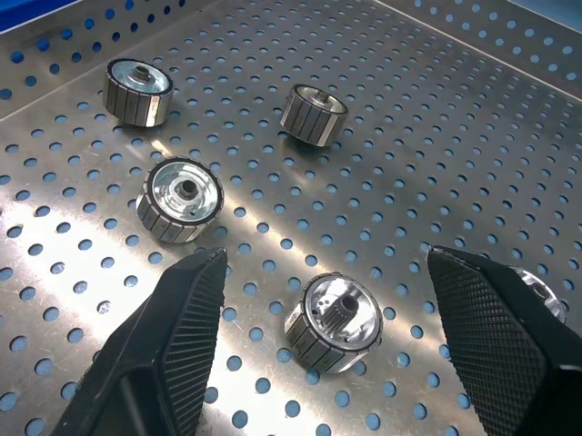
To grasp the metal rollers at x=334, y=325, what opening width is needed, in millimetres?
around 43 mm

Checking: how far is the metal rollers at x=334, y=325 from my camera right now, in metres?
around 0.15 m

